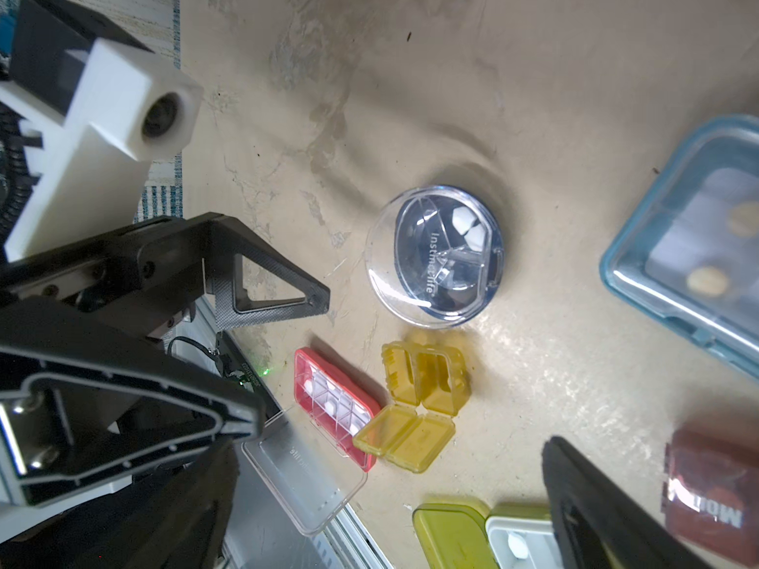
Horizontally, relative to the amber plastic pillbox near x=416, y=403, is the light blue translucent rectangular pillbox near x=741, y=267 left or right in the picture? Right.
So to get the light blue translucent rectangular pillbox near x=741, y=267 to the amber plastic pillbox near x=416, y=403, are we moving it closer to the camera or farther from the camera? Farther.
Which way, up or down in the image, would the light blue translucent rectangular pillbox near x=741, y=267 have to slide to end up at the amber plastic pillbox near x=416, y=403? Down.
